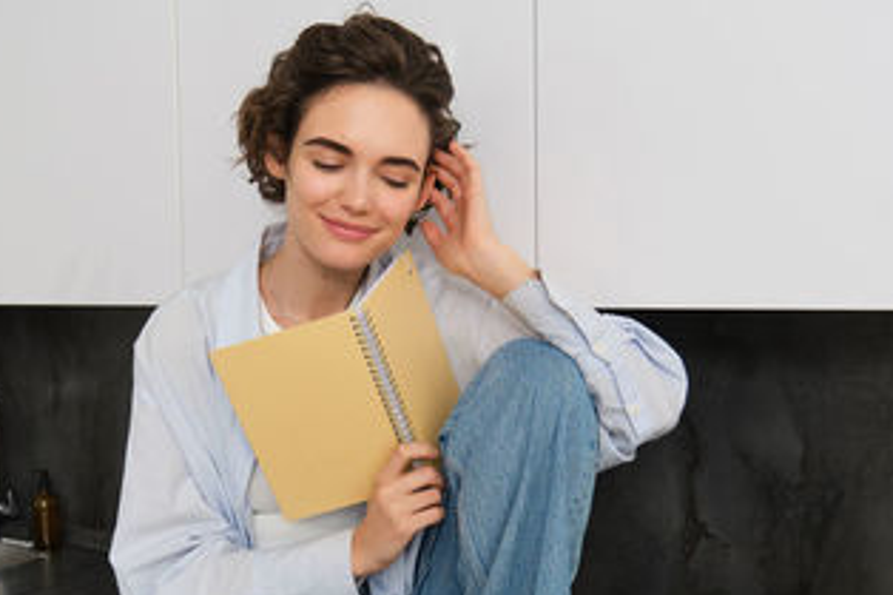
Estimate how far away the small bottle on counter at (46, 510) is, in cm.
216.2
